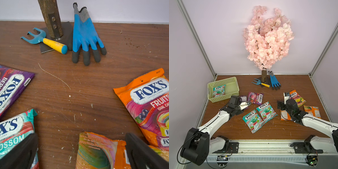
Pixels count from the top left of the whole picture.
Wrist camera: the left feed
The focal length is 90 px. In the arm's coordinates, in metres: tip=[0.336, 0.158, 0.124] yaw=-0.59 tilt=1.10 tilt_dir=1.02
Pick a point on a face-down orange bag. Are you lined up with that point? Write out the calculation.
Face-down orange bag: pixel (96, 150)
Where the gripper would land, going straight down: (81, 148)
Error right in the image ≈ 0.025 m
Error up in the image ≈ -0.004 m
Image right, in the arm's axes = (cos(yaw), sin(yaw)) = (cos(-0.59), sin(-0.59)) = (0.831, -0.556)
Image up, in the arm's axes = (-sin(yaw), cos(yaw)) = (0.556, 0.831)
Move = error right × image right + error up × image up = 0.025 × (0.831, -0.556) + (-0.004) × (0.556, 0.831) = (0.019, -0.017) m
Goal = tip + move = (0.336, 0.158) + (0.019, -0.017) = (0.355, 0.141) m
Length of the move = √(0.019² + (-0.017)²) = 0.025 m
Lined up (within 0.02 m)? 0.025 ≥ 0.02, so no
